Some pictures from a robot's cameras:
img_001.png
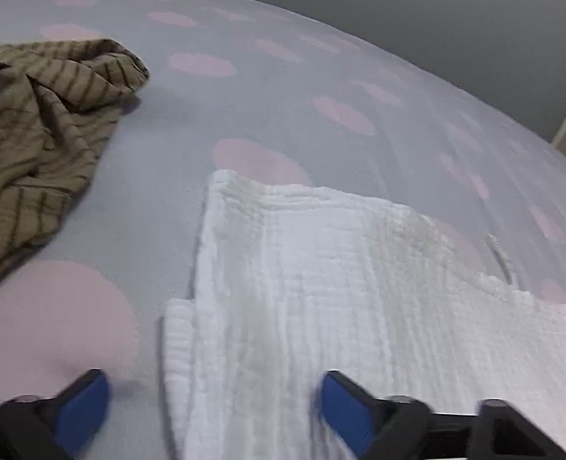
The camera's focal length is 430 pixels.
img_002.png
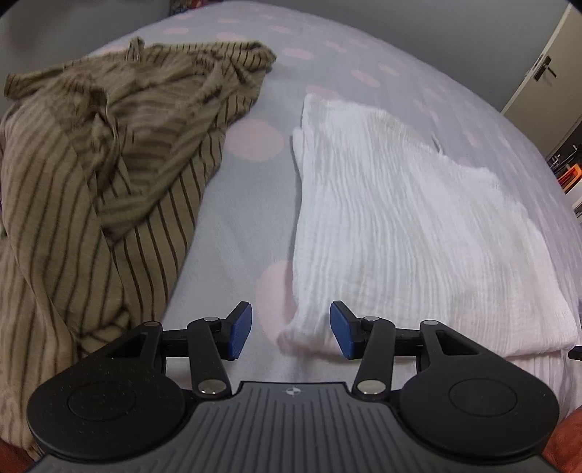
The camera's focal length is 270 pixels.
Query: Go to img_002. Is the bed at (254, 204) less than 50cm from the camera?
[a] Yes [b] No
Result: a
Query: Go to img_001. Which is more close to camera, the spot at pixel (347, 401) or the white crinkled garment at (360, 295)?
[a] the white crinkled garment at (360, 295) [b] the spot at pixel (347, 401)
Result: b
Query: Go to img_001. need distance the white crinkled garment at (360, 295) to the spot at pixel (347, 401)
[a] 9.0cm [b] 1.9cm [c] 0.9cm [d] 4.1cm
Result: a
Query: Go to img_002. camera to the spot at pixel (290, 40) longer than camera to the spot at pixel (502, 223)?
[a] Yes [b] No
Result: a
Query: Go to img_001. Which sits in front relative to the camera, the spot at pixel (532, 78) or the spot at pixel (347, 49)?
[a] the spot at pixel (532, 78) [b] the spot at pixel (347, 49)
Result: b
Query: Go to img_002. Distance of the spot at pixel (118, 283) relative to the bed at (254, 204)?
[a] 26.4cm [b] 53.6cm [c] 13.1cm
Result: c
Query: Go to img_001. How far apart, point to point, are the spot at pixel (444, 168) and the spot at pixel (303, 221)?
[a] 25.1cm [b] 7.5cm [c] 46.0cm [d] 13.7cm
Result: a
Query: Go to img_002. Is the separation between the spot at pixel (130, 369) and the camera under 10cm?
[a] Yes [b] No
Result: a
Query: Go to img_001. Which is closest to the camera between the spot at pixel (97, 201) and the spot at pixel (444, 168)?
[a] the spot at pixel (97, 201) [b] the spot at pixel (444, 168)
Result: a
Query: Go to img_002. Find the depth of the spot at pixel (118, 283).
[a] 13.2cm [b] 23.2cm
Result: a
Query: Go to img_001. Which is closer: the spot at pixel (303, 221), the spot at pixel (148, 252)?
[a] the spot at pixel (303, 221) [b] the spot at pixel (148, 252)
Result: b
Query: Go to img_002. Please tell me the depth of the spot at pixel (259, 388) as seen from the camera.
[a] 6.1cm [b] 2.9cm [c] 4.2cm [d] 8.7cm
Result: a
